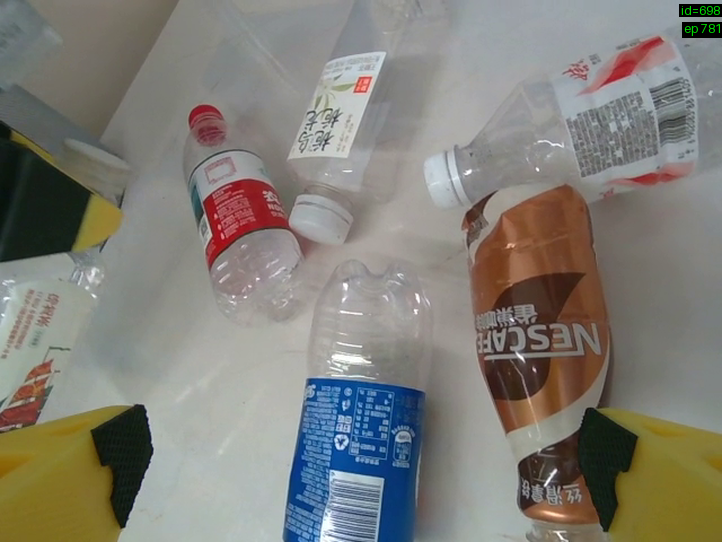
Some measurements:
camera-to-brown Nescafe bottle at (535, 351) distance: 17 centimeters
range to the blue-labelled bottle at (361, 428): 20 centimeters
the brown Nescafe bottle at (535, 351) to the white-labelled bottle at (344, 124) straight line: 18 centimeters
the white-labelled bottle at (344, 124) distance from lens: 28 centimeters
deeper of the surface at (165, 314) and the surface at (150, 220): The surface at (150, 220)
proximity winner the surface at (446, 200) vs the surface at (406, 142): The surface at (446, 200)
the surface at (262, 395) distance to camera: 30 centimeters
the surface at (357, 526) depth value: 19 centimeters
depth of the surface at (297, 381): 29 centimeters
